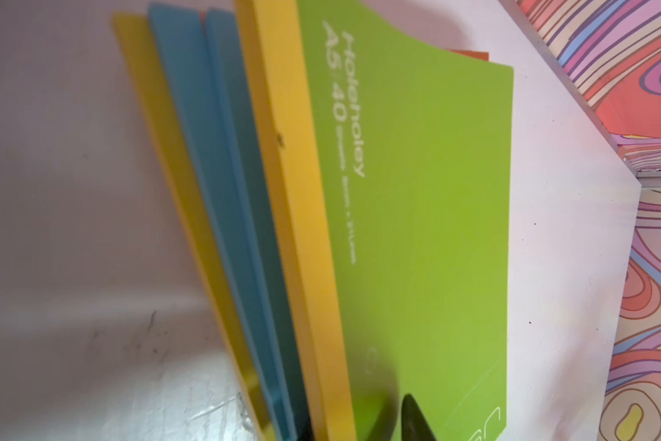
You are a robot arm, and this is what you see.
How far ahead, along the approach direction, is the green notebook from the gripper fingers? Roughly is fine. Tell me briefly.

1 in more.

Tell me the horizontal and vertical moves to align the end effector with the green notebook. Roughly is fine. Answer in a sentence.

Slide 0 in right and 3 in up.

